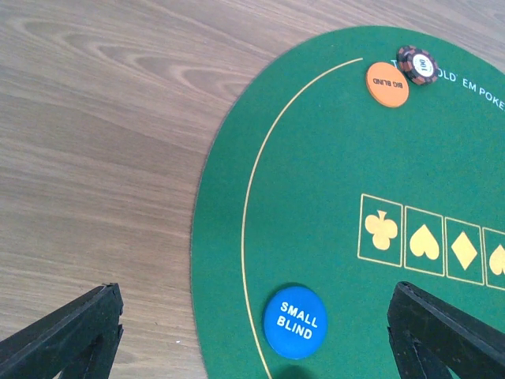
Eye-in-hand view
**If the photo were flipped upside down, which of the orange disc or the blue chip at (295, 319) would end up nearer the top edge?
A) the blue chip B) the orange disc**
A) the blue chip

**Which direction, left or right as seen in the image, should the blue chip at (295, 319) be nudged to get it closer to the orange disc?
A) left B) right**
B) right

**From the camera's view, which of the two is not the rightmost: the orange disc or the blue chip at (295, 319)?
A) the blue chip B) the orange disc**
A) the blue chip

